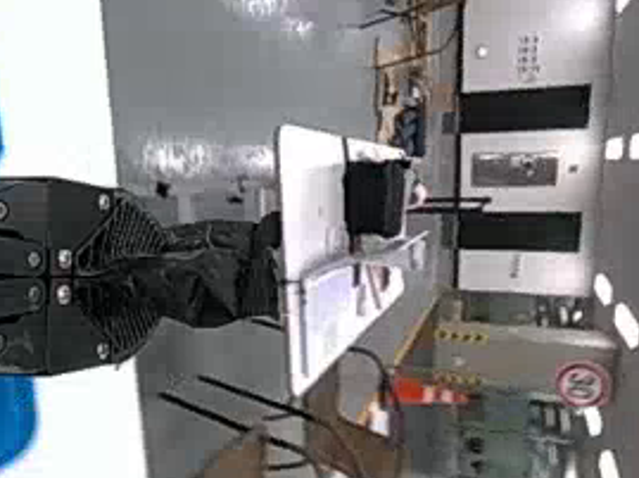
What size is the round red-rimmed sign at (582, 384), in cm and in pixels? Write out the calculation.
Real size ≈ 45.1 cm
Edge pixels: (557, 384), (611, 384)
Size in pixels = 611 - 557 = 54 px
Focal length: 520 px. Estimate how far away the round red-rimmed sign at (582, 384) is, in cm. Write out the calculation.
Distance from the camera = focal length · real size / size in pixels = 520 · 45.1 / 54 = 434.3 cm
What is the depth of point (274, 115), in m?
2.621
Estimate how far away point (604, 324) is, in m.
8.360
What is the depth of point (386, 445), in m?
2.269
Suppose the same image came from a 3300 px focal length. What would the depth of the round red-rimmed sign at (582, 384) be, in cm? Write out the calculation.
Distance from the camera = focal length · real size / size in pixels = 3300 · 45.1 / 54 = 2756.1 cm
